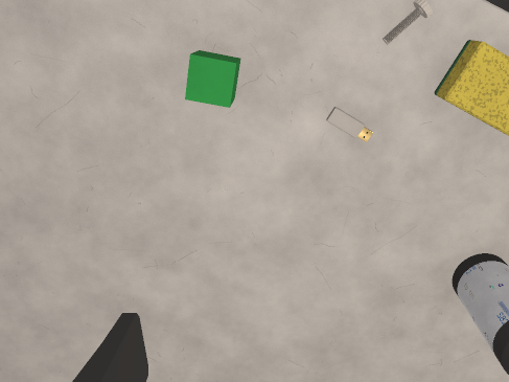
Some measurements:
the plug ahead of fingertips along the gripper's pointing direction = 312 millimetres.
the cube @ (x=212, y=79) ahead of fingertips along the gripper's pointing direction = 278 millimetres.
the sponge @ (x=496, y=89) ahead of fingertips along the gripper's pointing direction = 291 millimetres.
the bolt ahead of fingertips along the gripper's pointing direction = 309 millimetres.
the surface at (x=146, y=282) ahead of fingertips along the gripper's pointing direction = 313 millimetres.
